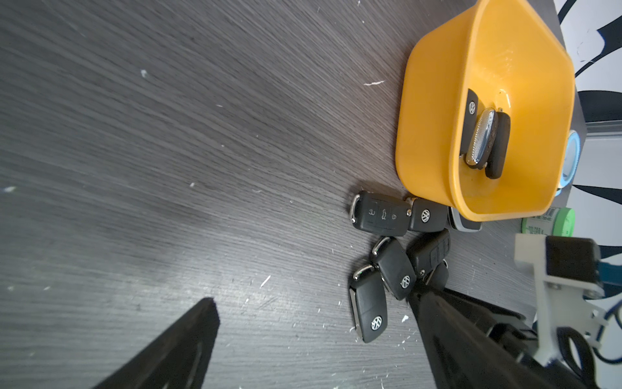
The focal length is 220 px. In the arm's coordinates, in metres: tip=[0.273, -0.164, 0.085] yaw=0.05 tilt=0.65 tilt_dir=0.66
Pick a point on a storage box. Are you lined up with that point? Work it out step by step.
Storage box: pixel (427, 118)
Going straight down, the gripper lands at: (263, 252)
Error right in the picture ≈ 0.121 m
Error up in the picture ≈ 0.093 m
Picture right, in the arm's axes = (cos(yaw), sin(yaw)) = (cos(0.05), sin(0.05)) = (0.999, 0.050)
Picture up, in the arm's axes = (-sin(yaw), cos(yaw)) = (-0.050, 0.999)
Move = error right × picture right + error up × picture up = 0.121 × (0.999, 0.050) + 0.093 × (-0.050, 0.999) = (0.116, 0.099) m
Target = tip + move = (0.273, -0.164) + (0.116, 0.099) = (0.389, -0.065) m
Length of the move = √(0.116² + 0.099²) = 0.153 m
Lined up (within 0.02 m)? 0.153 ≥ 0.02, so no
